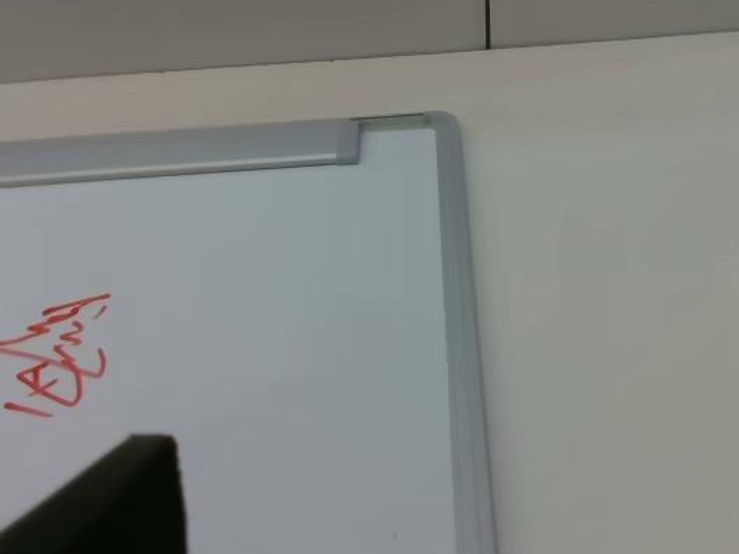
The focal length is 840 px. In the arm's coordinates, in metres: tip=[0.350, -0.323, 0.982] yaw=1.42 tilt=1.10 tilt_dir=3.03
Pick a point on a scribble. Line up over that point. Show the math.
Scribble: pixel (58, 363)
Where the gripper would land: below the image
Error right in the image ≈ -0.246 m
Error up in the image ≈ 0.213 m
Image right, in the arm's axes = (cos(yaw), sin(yaw)) = (cos(1.42), sin(1.42)) = (0.150, 0.989)
Image up, in the arm's axes = (-sin(yaw), cos(yaw)) = (-0.989, 0.150)
Move = error right × image right + error up × image up = -0.246 × (0.150, 0.989) + 0.213 × (-0.989, 0.150) = (-0.248, -0.211) m
New position = tip + move = (0.350, -0.323) + (-0.248, -0.211) = (0.102, -0.534) m
Distance to move = √((-0.248)² + (-0.211)²) = 0.326 m
Already lined up (within 0.02 m)? 0.326 ≥ 0.02, so no
